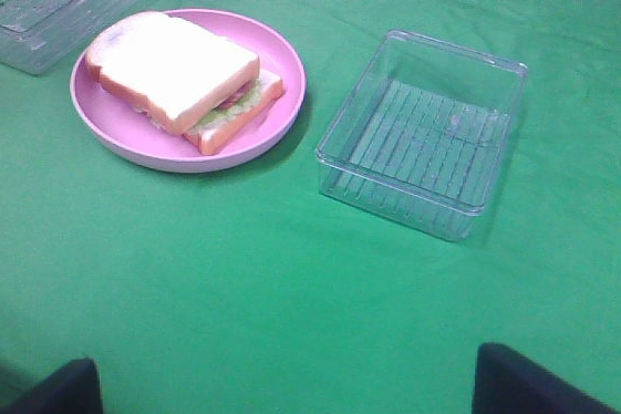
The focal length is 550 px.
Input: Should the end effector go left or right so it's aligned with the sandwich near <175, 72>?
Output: left
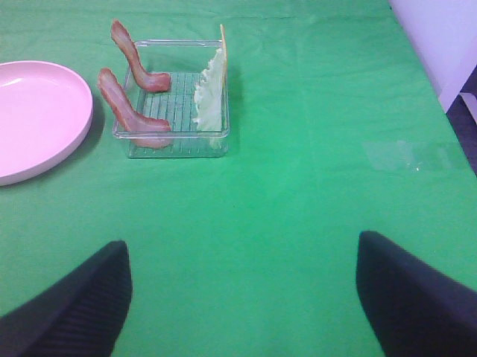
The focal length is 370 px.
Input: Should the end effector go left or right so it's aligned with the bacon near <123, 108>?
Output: left
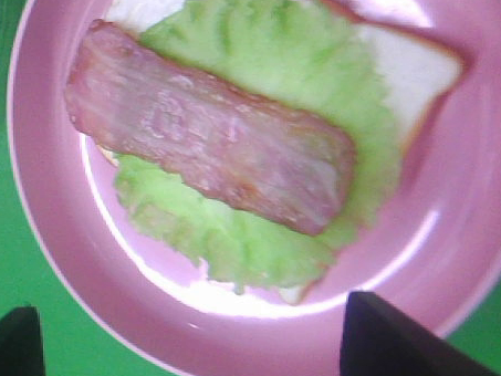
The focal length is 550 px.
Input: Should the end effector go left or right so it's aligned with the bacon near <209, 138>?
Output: right
